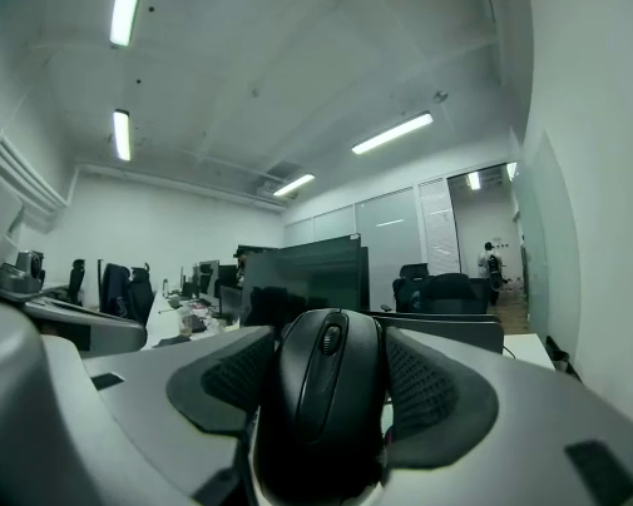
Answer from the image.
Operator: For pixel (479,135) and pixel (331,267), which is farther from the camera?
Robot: pixel (479,135)
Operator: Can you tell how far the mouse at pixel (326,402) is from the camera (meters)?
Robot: approx. 0.08 metres
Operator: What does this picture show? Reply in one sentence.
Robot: A gripper with dark pads is around a black computer mouse in a white-walled office with desks, monitors and chairs.
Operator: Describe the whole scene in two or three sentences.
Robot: This is a wide-angle view of an office with white walls and bright tube lights on the ceiling. A black computer mouse sits between the dark pads of a gripper in the foreground, with monitors, desks and dark office chairs behind it. On the right, a doorway opens onto another area where a person can be seen.
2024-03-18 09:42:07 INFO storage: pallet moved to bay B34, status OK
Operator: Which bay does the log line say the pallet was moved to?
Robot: The pallet was moved to bay B34.
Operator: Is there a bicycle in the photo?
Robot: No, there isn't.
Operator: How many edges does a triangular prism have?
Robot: Nine edges
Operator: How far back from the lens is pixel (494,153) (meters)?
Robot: approx. 2.02 metres
